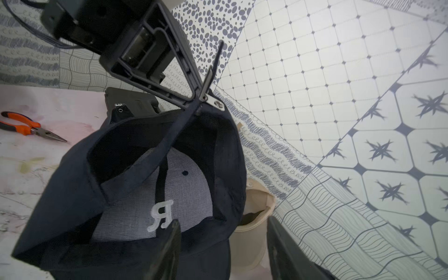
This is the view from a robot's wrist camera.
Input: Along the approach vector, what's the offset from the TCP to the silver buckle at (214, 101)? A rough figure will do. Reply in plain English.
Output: Along where the gripper points, the separation between its tips and the silver buckle at (214, 101) is 5 cm.
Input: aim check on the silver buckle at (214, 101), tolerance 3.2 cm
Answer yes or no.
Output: No
